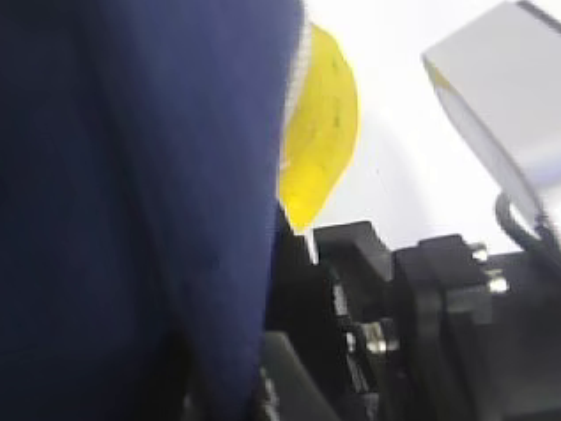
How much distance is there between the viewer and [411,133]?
0.527 metres

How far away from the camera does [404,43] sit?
53.4 cm

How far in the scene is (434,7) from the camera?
1.854 feet

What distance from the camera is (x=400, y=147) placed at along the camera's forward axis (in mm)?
515
